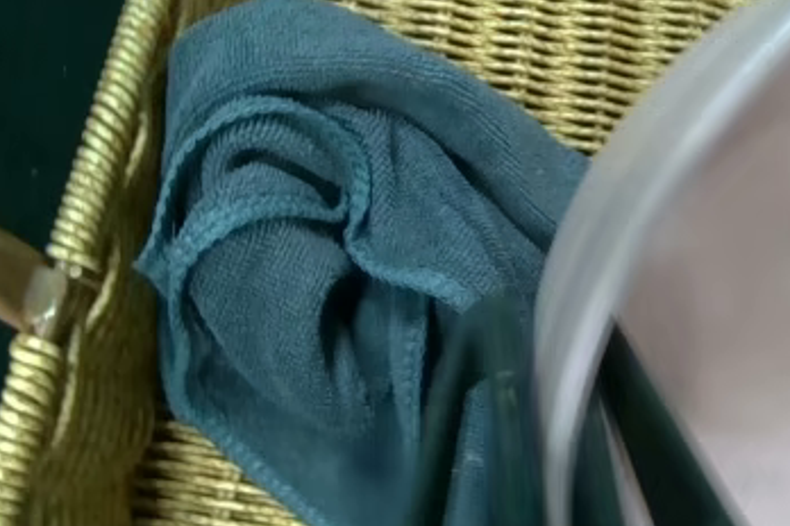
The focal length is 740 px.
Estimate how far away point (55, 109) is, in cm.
23.2
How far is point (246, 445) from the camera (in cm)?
19.1
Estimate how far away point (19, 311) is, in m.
0.15
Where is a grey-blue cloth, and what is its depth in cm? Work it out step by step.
Location: (371, 182)
Opposite edges: (205, 435), (423, 50)
Span in the image = sqrt((423 - 205)^2 + (435 - 50)^2) = 442 px
True span: about 11.2 cm
Distance from the camera = focal length * true span / span in the image = 740 * 11.2 / 442 = 18.8 cm
